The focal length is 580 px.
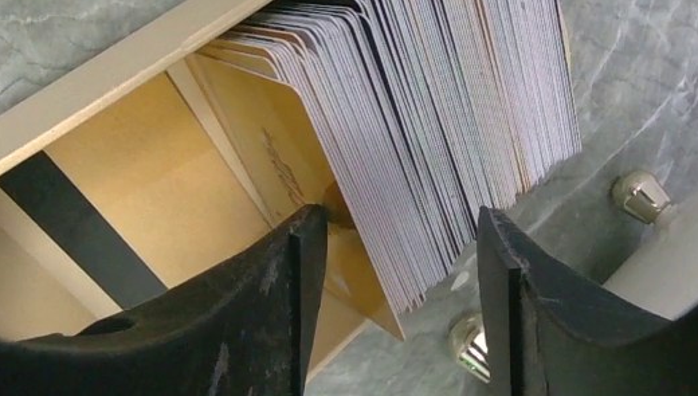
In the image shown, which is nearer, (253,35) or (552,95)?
(253,35)

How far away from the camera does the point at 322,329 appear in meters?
0.180

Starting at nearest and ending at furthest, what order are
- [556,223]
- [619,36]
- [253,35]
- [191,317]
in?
[191,317] < [253,35] < [619,36] < [556,223]

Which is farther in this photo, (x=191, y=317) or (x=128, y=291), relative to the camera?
(x=128, y=291)

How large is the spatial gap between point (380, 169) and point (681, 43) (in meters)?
0.247

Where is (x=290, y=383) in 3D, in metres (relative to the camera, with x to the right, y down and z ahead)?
(-0.010, 0.032, 0.106)

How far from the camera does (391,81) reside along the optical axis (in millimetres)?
137

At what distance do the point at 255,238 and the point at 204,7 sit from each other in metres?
0.083

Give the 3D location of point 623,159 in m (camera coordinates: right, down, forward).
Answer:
(0.152, -0.021, 0.306)

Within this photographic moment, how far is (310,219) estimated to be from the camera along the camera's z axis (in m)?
0.135

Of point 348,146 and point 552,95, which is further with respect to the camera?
point 552,95

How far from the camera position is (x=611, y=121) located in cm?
28.8

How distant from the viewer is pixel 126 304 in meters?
0.189

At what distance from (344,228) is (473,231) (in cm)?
3.9

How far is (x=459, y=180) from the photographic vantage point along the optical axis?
6.24 inches

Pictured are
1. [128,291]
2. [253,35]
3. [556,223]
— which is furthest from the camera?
[556,223]

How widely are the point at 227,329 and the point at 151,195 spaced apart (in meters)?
0.113

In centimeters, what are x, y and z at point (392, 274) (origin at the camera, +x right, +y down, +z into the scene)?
(1.2, 2.0, 15.7)

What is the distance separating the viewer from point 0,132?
139 mm

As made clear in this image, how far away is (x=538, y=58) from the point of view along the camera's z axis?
15.8cm

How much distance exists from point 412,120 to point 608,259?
9.48 inches

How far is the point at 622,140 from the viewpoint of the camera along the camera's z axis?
299 mm

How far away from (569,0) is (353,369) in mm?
185
